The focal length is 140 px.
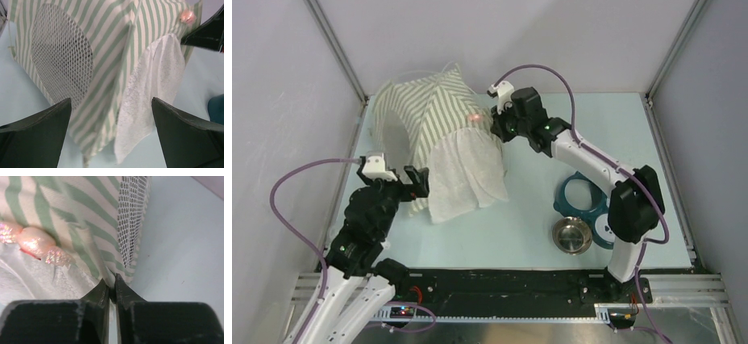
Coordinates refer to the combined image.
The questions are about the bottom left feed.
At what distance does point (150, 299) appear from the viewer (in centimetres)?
32.9

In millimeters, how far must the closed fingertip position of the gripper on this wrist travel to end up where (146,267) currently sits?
210

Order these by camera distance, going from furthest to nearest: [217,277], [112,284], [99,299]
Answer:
[217,277], [112,284], [99,299]

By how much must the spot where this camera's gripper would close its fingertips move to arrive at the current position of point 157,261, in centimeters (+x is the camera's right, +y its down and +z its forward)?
(11.1, -1.6, 19.4)

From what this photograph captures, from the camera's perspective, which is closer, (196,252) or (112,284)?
(112,284)

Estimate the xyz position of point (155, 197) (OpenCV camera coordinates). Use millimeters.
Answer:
(114, -175, 373)

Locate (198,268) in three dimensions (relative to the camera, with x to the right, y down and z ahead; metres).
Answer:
(0.209, 0.019, 0.332)

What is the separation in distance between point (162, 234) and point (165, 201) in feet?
0.31

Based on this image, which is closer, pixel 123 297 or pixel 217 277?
pixel 123 297

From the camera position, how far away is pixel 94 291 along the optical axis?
0.304 ft

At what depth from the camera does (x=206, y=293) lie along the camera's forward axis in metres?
0.32

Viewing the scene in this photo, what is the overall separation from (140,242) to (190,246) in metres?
0.13

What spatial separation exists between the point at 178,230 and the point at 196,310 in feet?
1.20

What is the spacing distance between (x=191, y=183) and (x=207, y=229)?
5.41 inches

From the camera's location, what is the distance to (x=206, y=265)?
332 mm

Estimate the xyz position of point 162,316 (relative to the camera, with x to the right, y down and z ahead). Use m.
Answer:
(0.011, 0.013, 0.031)

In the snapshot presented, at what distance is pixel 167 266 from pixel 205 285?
0.10m

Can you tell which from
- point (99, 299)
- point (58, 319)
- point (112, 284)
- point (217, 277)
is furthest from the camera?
point (217, 277)

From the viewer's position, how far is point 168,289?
12.97 inches

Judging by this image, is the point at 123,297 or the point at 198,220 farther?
the point at 198,220

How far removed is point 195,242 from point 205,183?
0.17m

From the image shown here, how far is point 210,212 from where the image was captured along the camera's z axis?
0.35m

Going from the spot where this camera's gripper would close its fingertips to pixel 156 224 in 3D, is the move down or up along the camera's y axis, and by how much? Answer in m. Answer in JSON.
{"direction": "up", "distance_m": 0.113}

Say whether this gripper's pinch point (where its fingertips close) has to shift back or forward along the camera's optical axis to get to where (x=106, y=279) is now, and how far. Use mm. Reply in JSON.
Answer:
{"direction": "back", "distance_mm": 30}

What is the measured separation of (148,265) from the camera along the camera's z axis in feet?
1.13

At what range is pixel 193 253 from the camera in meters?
0.34

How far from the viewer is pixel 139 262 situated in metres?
0.35
